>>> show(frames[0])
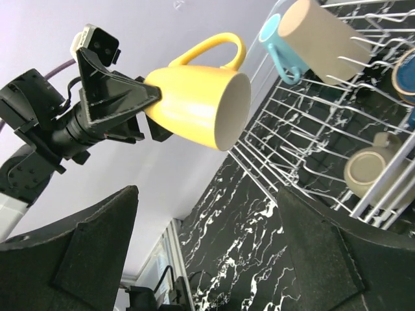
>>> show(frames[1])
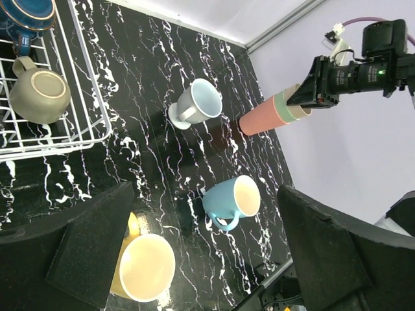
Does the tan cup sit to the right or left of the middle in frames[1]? left
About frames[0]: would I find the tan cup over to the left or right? right
